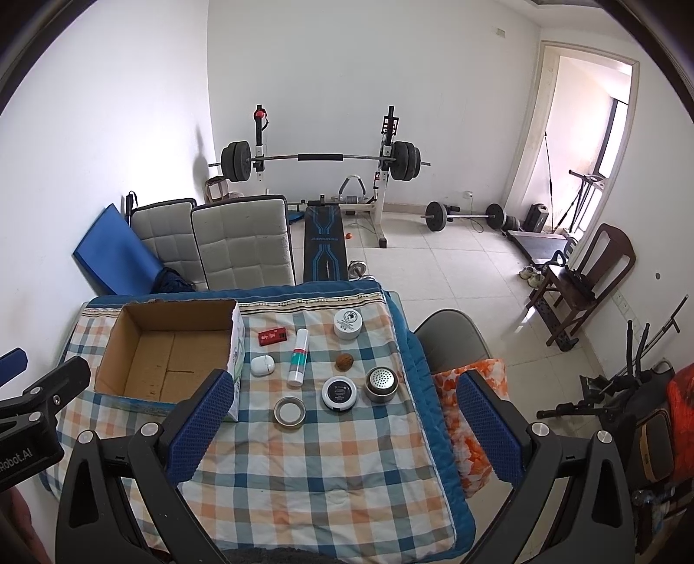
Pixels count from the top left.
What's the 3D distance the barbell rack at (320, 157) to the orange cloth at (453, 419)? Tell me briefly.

Estimated: 1860 millimetres.

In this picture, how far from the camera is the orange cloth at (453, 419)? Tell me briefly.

It's 505 millimetres away.

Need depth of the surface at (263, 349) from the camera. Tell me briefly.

Approximately 604 millimetres.

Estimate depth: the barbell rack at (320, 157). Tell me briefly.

That's 1783 millimetres.

